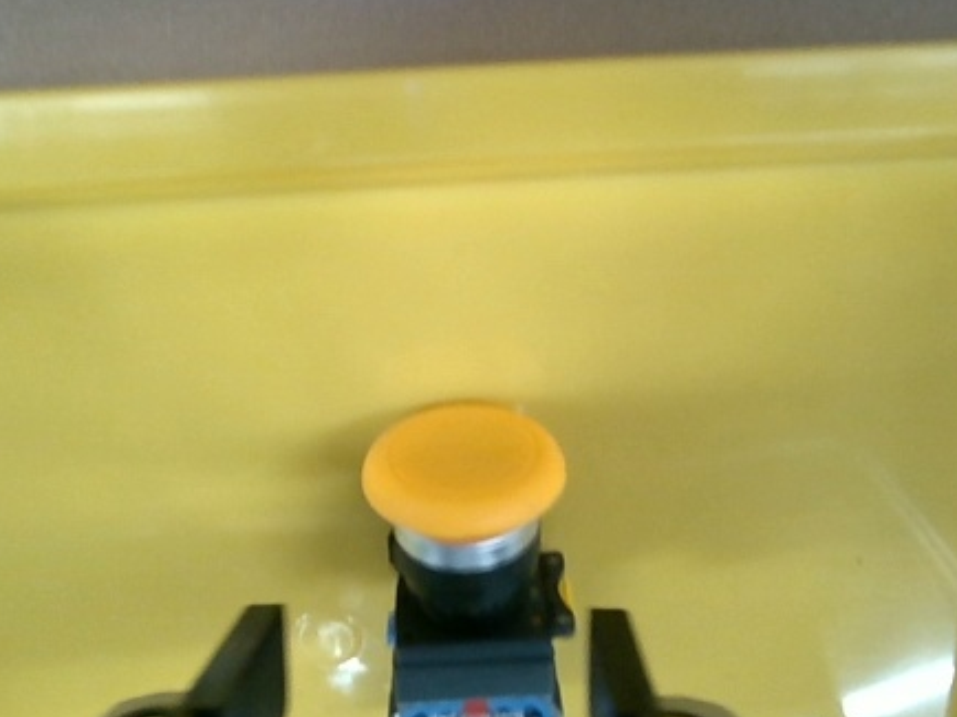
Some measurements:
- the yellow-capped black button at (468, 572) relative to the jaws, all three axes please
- 5 millimetres right, 17 millimetres up, 1 millimetre back.
